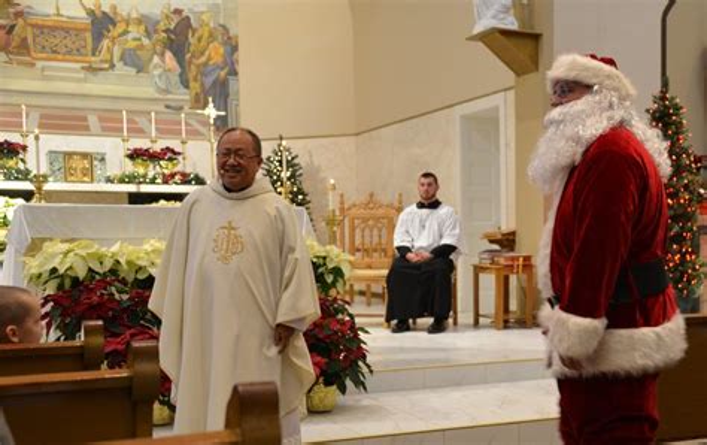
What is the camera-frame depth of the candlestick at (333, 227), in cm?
665.2
